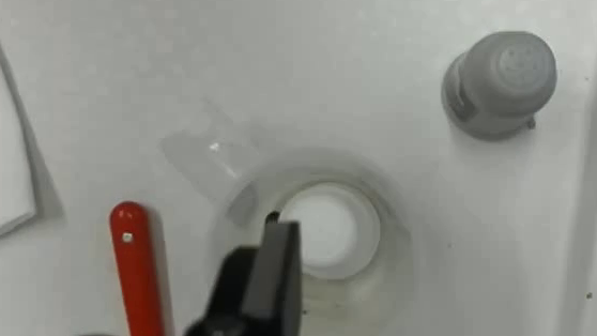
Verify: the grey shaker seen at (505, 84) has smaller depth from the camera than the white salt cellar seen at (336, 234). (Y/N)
Y

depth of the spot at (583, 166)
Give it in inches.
14

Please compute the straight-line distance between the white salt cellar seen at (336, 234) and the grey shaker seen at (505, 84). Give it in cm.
11

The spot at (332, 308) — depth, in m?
0.37

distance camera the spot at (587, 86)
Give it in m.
0.37

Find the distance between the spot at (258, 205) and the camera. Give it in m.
0.38

